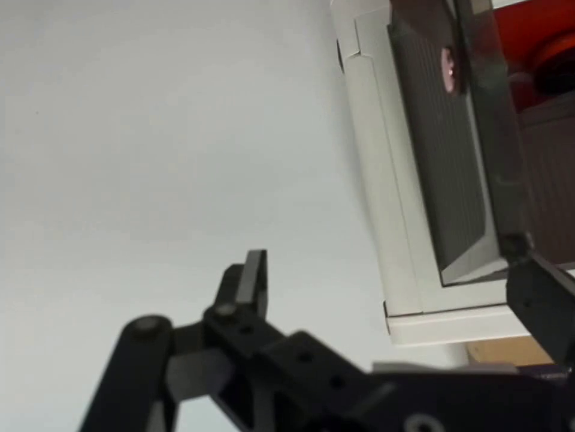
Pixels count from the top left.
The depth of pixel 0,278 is sixty-five centimetres.
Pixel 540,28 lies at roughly thirty-two centimetres from the camera.
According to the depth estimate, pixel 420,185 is thirty-two centimetres from the camera.
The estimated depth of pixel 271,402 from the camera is ten centimetres.
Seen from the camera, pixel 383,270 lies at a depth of thirty-one centimetres.
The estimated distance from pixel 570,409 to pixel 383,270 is twenty-four centimetres.
